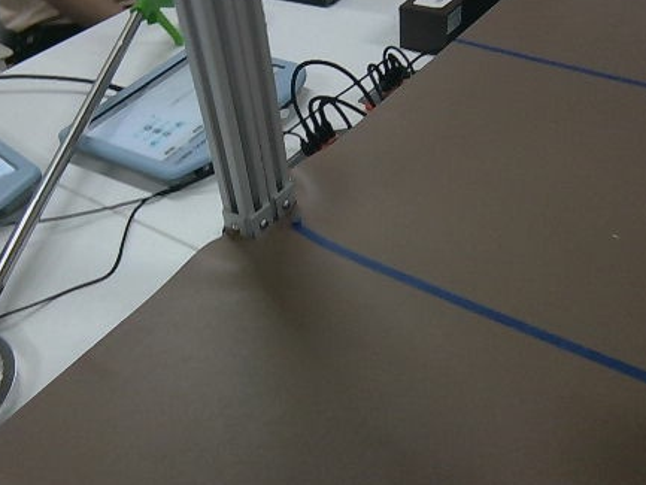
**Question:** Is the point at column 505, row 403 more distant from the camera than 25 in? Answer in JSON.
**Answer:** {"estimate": false}

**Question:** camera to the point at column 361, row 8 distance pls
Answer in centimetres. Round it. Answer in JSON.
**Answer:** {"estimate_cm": 119}

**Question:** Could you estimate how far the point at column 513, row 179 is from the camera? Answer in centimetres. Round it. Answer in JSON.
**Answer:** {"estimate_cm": 65}

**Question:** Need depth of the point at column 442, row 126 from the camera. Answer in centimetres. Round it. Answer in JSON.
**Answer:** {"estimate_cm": 72}

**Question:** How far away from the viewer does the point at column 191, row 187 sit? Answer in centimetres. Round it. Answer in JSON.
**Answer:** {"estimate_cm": 83}

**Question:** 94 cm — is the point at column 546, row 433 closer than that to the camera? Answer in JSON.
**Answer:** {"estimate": true}

